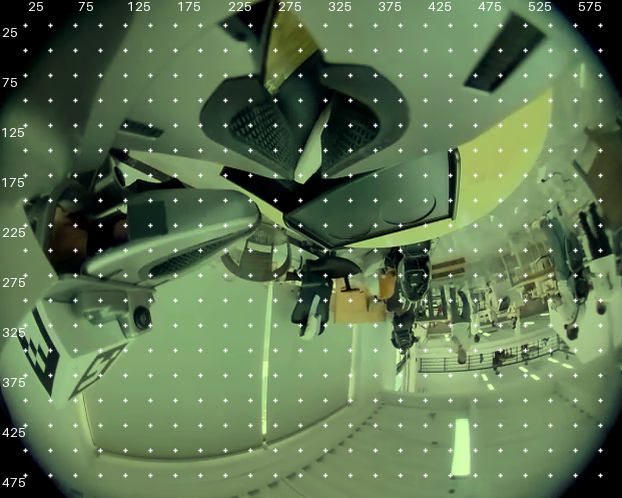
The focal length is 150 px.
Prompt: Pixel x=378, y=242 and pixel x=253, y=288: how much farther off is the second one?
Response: About 3.9 feet

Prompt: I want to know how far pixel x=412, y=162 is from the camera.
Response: About 0.4 feet

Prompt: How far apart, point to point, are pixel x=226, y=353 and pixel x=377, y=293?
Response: About 7.2 feet

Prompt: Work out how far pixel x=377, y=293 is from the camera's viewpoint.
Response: About 7.5 feet

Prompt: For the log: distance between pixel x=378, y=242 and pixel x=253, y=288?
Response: About 5.1 feet

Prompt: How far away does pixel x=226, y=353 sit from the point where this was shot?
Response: About 4.1 feet

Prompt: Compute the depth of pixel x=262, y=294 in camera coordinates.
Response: About 5.7 feet

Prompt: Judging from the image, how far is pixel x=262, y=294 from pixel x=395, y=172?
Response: About 6.0 feet

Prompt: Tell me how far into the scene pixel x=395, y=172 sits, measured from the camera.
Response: About 0.5 feet

